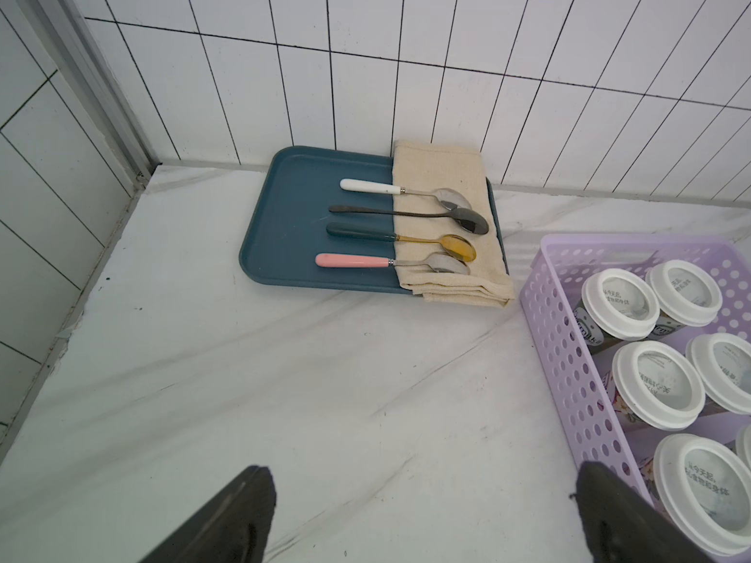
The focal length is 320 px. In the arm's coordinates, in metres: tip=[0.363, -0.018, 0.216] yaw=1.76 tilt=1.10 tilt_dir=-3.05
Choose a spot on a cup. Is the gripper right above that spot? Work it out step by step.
Cup: at (617, 311)
Spot straight below the gripper: (368, 516)
Offset right in the image: about 0.207 m
Offset up in the image: about 0.142 m
Image right, in the arm's axes = (cos(yaw), sin(yaw)) = (cos(1.76), sin(1.76)) = (-0.188, 0.982)
Image up, in the arm's axes = (-sin(yaw), cos(yaw)) = (-0.982, -0.188)
Move = offset right * image right + offset up * image up = 0.207 * (-0.188, 0.982) + 0.142 * (-0.982, -0.188) = (-0.178, 0.177) m
Goal = tip + move = (0.363, -0.018) + (-0.178, 0.177) = (0.185, 0.159) m
Length of the move = sqrt((-0.178)^2 + 0.177^2) = 0.251 m
Lined up (within 0.02 m)? 0.251 >= 0.02, so no
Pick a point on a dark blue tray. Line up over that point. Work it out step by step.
Dark blue tray: at (285, 238)
Spot straight below the gripper: (368, 516)
Offset right in the image: about -0.117 m
Offset up in the image: about 0.260 m
Image right, in the arm's axes = (cos(yaw), sin(yaw)) = (cos(1.76), sin(1.76)) = (-0.188, 0.982)
Image up, in the arm's axes = (-sin(yaw), cos(yaw)) = (-0.982, -0.188)
Move = offset right * image right + offset up * image up = -0.117 * (-0.188, 0.982) + 0.260 * (-0.982, -0.188) = (-0.233, -0.164) m
Goal = tip + move = (0.363, -0.018) + (-0.233, -0.164) = (0.130, -0.182) m
Length of the move = sqrt((-0.233)^2 + (-0.164)^2) = 0.285 m
Lined up already (within 0.02 m)? 0.285 >= 0.02, so no
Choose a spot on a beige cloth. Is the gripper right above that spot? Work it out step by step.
Beige cloth: at (430, 168)
Spot straight below the gripper: (368, 516)
Offset right in the image: about 0.057 m
Offset up in the image: about 0.388 m
Image right, in the arm's axes = (cos(yaw), sin(yaw)) = (cos(1.76), sin(1.76)) = (-0.188, 0.982)
Image up, in the arm's axes = (-sin(yaw), cos(yaw)) = (-0.982, -0.188)
Move = offset right * image right + offset up * image up = 0.057 * (-0.188, 0.982) + 0.388 * (-0.982, -0.188) = (-0.392, -0.017) m
Goal = tip + move = (0.363, -0.018) + (-0.392, -0.017) = (-0.029, -0.035) m
Length of the move = sqrt((-0.392)^2 + (-0.017)^2) = 0.392 m
Lined up (within 0.02 m)? 0.392 >= 0.02, so no
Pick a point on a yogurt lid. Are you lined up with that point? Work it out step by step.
Yogurt lid: at (736, 371)
Spot straight below the gripper: (368, 516)
Offset right in the image: about 0.317 m
Offset up in the image: about 0.099 m
Image right, in the arm's axes = (cos(yaw), sin(yaw)) = (cos(1.76), sin(1.76)) = (-0.188, 0.982)
Image up, in the arm's axes = (-sin(yaw), cos(yaw)) = (-0.982, -0.188)
Move = offset right * image right + offset up * image up = 0.317 * (-0.188, 0.982) + 0.099 * (-0.982, -0.188) = (-0.157, 0.293) m
Goal = tip + move = (0.363, -0.018) + (-0.157, 0.293) = (0.206, 0.275) m
Length of the move = sqrt((-0.157)^2 + 0.293^2) = 0.332 m
Lined up (within 0.02 m)? 0.332 >= 0.02, so no
